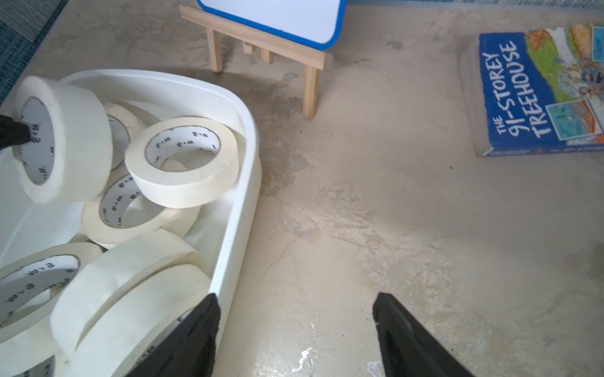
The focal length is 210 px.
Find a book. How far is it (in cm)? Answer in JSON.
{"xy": [531, 76], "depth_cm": 23.7}
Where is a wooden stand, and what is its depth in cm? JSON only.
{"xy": [273, 45], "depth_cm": 23.8}
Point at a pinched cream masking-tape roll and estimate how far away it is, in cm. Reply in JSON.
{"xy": [158, 250], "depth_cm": 19.1}
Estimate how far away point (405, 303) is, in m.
0.227
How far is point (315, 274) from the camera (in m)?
0.251
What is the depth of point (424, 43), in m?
0.304
